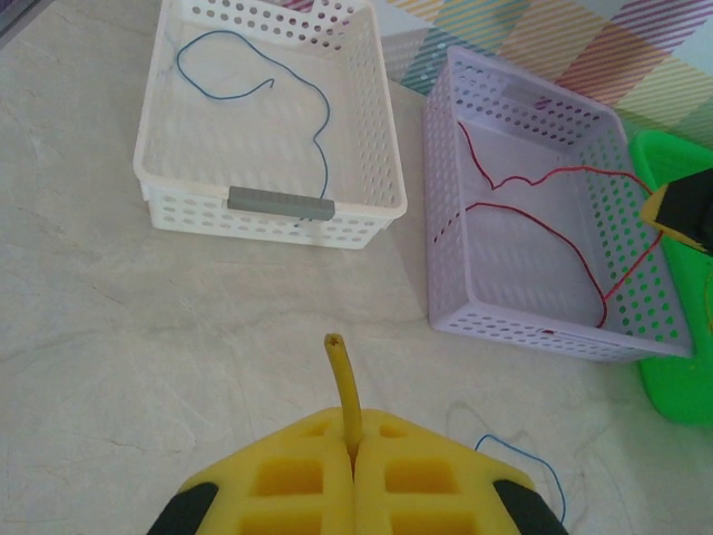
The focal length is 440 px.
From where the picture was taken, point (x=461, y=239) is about 37.3 centimeters away.
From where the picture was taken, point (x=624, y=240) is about 50.5 centimeters away.
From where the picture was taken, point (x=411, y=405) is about 37.5 centimeters away.
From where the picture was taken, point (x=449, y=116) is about 45.4 centimeters away.
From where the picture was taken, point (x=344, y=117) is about 49.8 centimeters away.
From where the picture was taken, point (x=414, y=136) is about 53.4 centimeters away.
